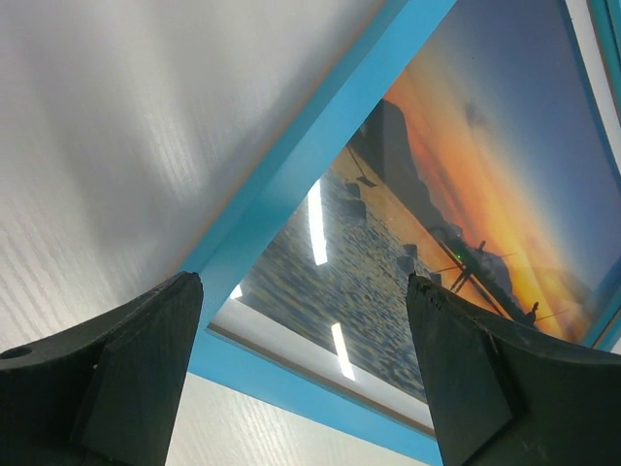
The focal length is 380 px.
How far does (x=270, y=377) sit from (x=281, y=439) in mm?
75

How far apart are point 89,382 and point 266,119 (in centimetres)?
13.4

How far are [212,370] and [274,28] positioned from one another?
0.158m

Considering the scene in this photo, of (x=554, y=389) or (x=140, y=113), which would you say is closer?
(x=554, y=389)

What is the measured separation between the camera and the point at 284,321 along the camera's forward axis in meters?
0.215

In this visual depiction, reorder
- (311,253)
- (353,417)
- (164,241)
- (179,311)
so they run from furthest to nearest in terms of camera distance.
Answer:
(353,417)
(311,253)
(164,241)
(179,311)

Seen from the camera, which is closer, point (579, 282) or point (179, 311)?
point (179, 311)

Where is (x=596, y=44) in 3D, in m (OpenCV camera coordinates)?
(0.204, -0.136, 0.270)

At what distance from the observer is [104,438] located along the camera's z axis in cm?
7.8

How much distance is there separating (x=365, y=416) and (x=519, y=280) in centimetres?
17.3

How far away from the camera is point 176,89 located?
0.508 ft

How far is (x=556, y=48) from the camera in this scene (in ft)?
0.815

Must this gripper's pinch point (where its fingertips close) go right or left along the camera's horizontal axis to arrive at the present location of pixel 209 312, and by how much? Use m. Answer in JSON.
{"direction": "left", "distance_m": 0.042}

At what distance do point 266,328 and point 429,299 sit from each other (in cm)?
11.4

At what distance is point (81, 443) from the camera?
0.071m

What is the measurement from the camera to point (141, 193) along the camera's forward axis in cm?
16.1

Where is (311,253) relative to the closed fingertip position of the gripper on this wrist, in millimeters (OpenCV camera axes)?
(4, -8, 59)

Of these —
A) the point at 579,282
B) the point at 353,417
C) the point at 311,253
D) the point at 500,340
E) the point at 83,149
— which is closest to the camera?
the point at 500,340

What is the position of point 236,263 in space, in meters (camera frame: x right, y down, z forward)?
(-0.034, 0.013, 0.171)

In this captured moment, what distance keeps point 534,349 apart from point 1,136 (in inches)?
6.87

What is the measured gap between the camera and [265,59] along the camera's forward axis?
168 millimetres

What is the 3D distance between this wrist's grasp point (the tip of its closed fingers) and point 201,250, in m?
0.053

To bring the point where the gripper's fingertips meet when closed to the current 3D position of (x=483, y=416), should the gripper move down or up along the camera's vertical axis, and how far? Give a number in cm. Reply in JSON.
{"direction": "down", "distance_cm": 2.3}

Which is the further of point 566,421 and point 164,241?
point 164,241

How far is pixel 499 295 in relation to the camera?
12.11 inches

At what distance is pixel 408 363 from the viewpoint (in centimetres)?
27.8

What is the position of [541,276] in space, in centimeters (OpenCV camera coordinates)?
(20.1, 3.6, 32.9)
